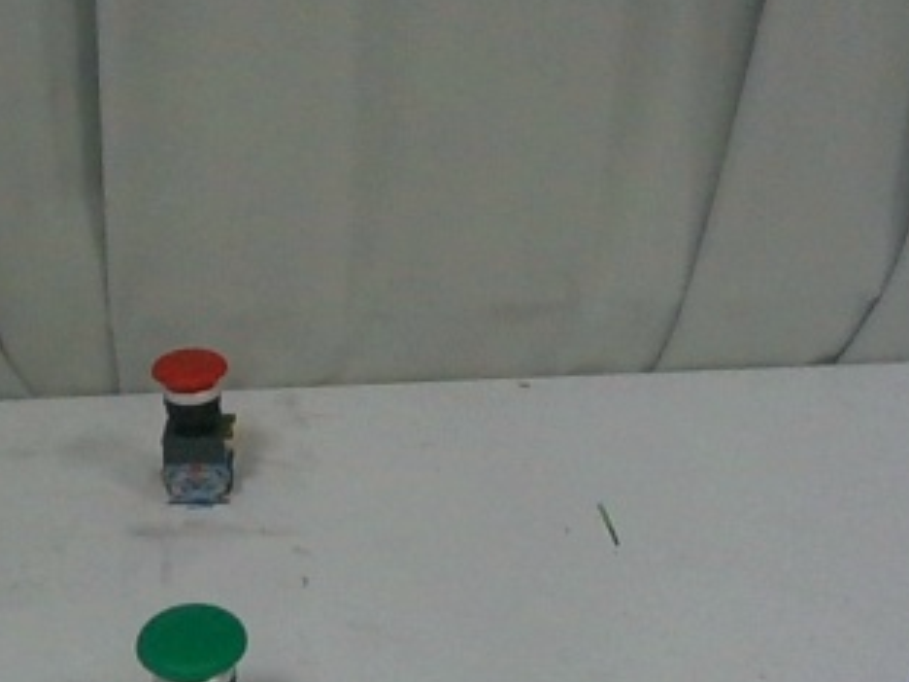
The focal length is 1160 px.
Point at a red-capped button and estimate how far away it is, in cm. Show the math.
Position in the image: (193, 368)
Edges: (152, 371), (225, 371)
Size in the image = 225 - 152 = 73 px
True size ≈ 3.7 cm
Depth = focal length * true size / size in the image = 1160 * 3.7 / 73 = 58.8 cm
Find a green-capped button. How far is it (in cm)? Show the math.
Position in the image: (193, 645)
Edges: (138, 644), (246, 644)
Size in the image = 246 - 138 = 108 px
True size ≈ 3.8 cm
Depth = focal length * true size / size in the image = 1160 * 3.8 / 108 = 40.8 cm
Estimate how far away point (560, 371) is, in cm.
71.9
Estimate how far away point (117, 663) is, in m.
0.51
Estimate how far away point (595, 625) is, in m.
0.52
